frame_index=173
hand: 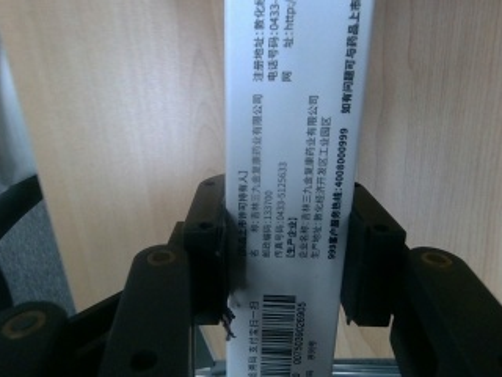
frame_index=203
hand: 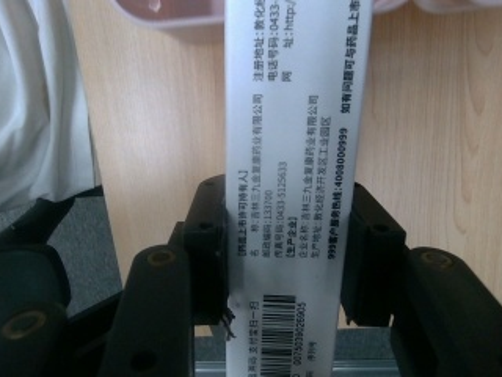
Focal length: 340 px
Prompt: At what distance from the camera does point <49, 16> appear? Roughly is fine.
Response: 0.28m

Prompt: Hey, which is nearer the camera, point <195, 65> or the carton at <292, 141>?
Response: The carton at <292, 141>

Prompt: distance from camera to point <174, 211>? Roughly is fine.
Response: 0.33m

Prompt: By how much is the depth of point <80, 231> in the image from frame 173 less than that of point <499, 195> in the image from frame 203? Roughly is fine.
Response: 0.08m

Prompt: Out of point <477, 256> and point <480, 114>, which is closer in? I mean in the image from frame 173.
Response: Point <480, 114>

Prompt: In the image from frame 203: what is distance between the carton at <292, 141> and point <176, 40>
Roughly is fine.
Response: 0.25m

